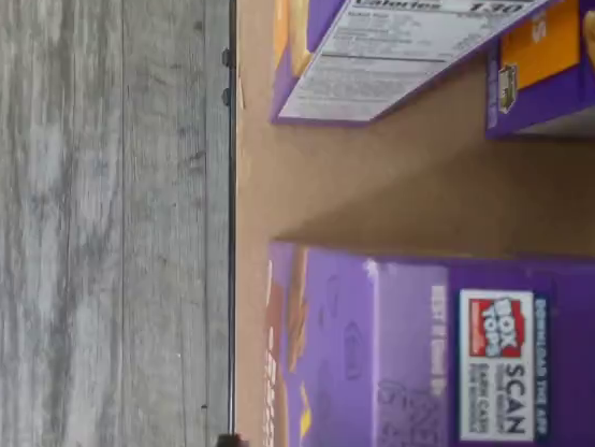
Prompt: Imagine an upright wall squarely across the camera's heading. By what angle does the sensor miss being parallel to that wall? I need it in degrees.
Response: ~85 degrees

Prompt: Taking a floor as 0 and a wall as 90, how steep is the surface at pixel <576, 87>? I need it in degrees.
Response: ~88 degrees

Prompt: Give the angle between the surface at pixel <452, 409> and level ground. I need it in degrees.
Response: ~2 degrees

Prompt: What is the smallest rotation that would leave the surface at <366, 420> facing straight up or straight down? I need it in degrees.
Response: ~83 degrees

